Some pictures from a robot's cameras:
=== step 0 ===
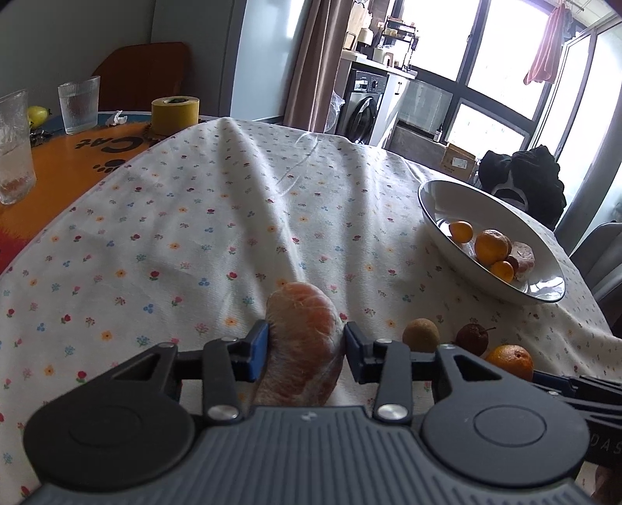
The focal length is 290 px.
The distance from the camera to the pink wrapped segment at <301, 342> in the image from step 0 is 4.8 inches.
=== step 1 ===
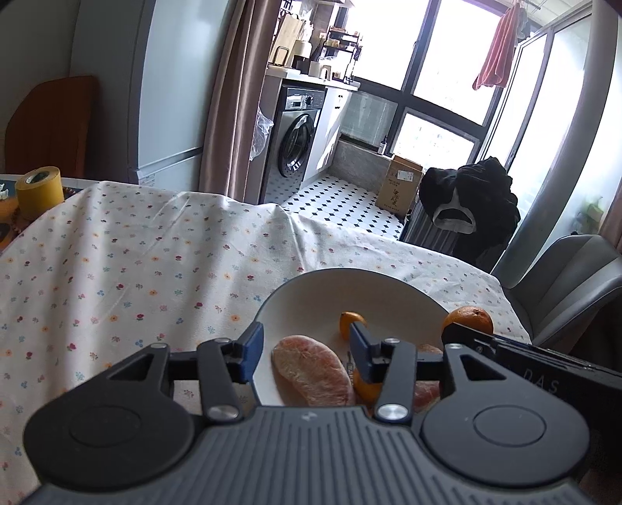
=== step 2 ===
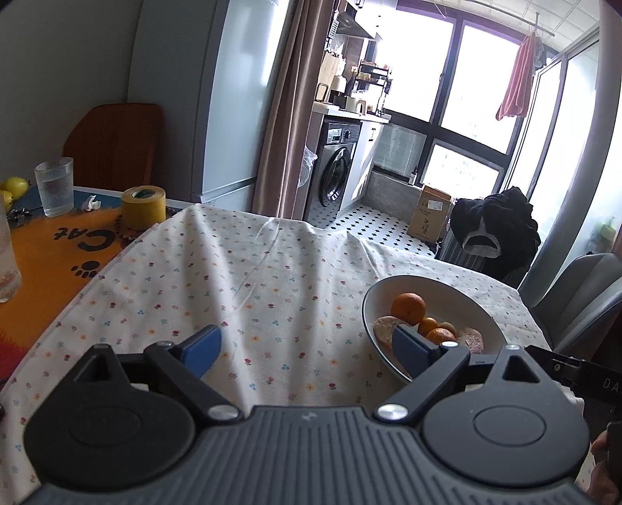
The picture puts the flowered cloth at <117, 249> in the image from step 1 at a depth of 10.7 inches.
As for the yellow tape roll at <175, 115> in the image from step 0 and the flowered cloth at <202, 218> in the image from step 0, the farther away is the yellow tape roll.
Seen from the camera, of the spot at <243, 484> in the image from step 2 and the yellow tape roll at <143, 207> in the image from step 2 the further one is the yellow tape roll at <143, 207> in the image from step 2.
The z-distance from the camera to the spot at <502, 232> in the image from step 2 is 39.7 inches.
